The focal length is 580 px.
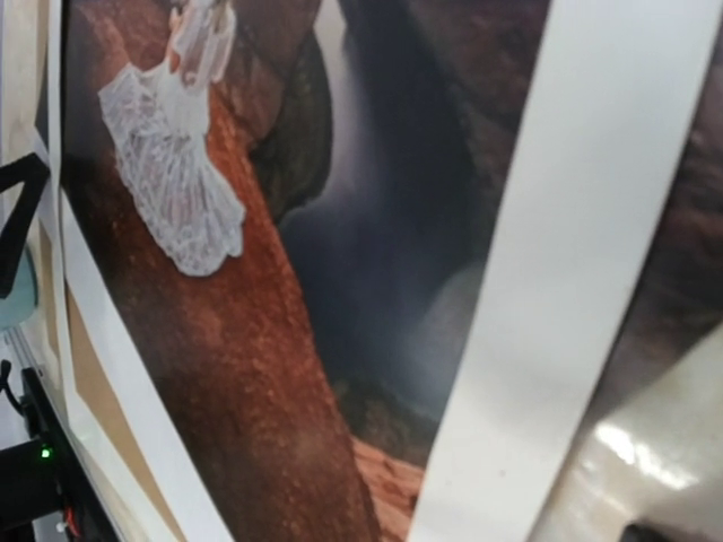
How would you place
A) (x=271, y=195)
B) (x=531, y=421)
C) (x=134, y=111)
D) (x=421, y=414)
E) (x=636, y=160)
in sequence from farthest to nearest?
(x=134, y=111), (x=271, y=195), (x=421, y=414), (x=531, y=421), (x=636, y=160)

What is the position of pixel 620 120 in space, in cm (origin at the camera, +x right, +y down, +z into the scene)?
(3.8, -2.2, 7.8)

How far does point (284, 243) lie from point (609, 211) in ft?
0.28

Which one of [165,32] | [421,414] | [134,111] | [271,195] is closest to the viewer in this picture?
[421,414]

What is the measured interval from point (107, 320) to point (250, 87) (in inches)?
6.67

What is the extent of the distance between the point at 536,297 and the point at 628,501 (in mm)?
39

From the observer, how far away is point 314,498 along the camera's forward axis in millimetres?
157

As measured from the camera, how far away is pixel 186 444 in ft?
0.72

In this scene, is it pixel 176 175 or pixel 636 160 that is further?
pixel 176 175

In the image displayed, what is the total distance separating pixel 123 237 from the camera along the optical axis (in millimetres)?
230

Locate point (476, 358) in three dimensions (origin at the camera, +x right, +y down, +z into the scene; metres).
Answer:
(0.022, 0.016, 0.106)

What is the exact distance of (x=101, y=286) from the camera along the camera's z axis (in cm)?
26.5

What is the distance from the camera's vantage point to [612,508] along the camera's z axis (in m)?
0.09

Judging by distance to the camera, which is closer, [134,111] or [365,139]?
[365,139]

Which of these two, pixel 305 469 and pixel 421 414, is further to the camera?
pixel 305 469

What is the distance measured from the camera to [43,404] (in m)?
0.43

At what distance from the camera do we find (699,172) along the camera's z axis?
0.234 feet

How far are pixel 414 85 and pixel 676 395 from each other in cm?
7.1

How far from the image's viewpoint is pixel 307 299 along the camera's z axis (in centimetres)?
14.2

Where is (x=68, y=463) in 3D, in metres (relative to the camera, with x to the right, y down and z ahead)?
(-0.219, 0.146, 0.399)

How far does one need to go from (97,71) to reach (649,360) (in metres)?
0.23

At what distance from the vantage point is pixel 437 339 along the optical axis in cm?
11.3

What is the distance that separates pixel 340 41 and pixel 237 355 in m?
0.10
